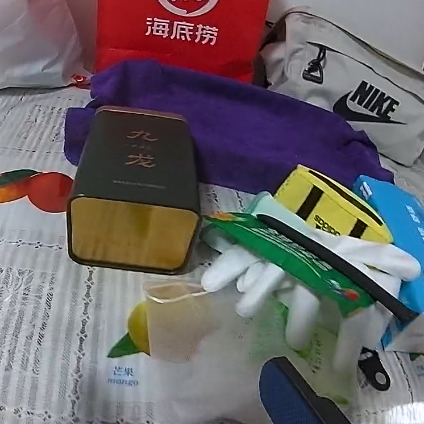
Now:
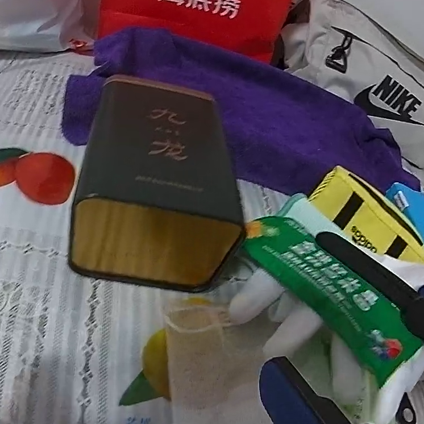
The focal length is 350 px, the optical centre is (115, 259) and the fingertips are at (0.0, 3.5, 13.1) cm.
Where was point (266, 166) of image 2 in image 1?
[236, 171]
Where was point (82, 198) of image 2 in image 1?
[73, 198]
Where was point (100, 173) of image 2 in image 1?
[85, 179]
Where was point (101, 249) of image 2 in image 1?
[95, 243]
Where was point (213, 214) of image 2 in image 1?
[174, 204]
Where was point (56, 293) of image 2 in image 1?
[60, 277]
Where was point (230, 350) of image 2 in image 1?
[201, 315]
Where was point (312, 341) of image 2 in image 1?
[269, 305]
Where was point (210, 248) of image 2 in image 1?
[181, 237]
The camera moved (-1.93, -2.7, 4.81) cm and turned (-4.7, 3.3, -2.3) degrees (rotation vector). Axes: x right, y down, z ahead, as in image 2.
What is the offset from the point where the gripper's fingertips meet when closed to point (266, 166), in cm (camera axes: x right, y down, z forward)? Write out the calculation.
Same point in image 1: (236, 171)
Lens distortion: too large to triangulate
Depth by eye ≈ 24.6 cm
Right of the camera ≈ 11.8 cm
Down from the camera ≈ -7.2 cm
From the fingertips = (right, down, depth) − fingertips = (11.8, -7.2, 24.6) − (0.0, 3.5, 13.1) = (11.8, -10.7, 11.5) cm
Between the fingers? no
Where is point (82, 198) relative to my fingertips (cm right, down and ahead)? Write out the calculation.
Same point in image 1: (73, 198)
Lens distortion: small
Corrected for the turn = (73, 198) rotated by (4.7, -3.3, 2.3) degrees = (55, 165)
Parallax in y = 165 − 198 = -33 px
Pixels from centre = 165 − 259 = -94 px
Depth = (focal length × move down − pixels from centre × move ahead) ÷ parallax = (350 × (-2.7) − (-94) × 4.81) ÷ (-33) = (-945 − (-452.14)) ÷ (-33) = -492.86 ÷ (-33) = 14.9 cm
Right of the camera = (x − centre x) × depth ÷ focal length = (82 − 115) × 14.9 ÷ 350 = -1.4 cm
Down from the camera = (y − centre y) × depth ÷ focal length = (198 − 259) × 14.9 ÷ 350 = -2.6 cm
From the fingertips = (right, down, depth) − fingertips = (-1.4, -2.6, 14.9) − (0.0, 3.5, 13.1) = (-1.4, -6.1, 1.8) cm
Between the fingers? no
